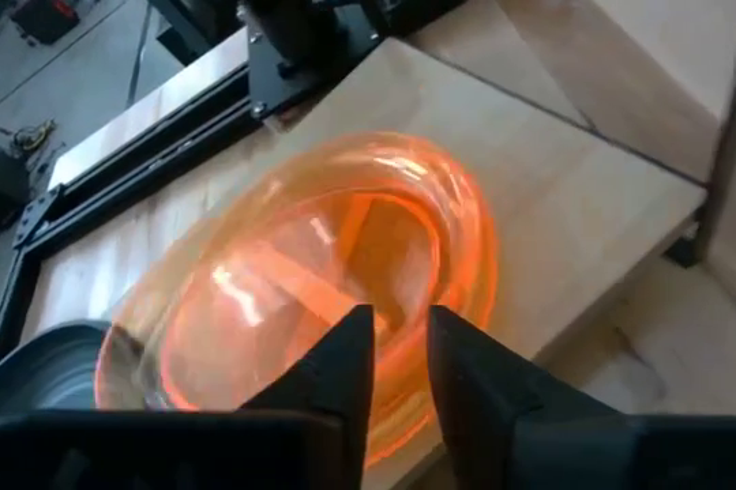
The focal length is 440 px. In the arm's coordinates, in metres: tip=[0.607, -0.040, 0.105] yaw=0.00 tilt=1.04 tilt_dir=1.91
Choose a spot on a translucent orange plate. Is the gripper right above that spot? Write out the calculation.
Translucent orange plate: pixel (360, 225)
Where the gripper would land: (511, 412)
Gap right in the image ≈ -0.034 m
Gap up in the image ≈ 0.068 m
Image right, in the arm's axes = (cos(yaw), sin(yaw)) = (cos(0.00), sin(0.00)) = (1.000, 0.000)
Image up, in the arm's axes = (-sin(yaw), cos(yaw)) = (0.000, 1.000)
Move = gap right * image right + gap up * image up = -0.034 * (1.000, 0.000) + 0.068 * (0.000, 1.000) = (-0.034, 0.068) m
Target = tip + move = (0.607, -0.040) + (-0.034, 0.068) = (0.573, 0.028) m
Distance to move = sqrt((-0.034)^2 + 0.068^2) = 0.076 m
Lined up (within 0.02 m)? 0.076 >= 0.02, so no
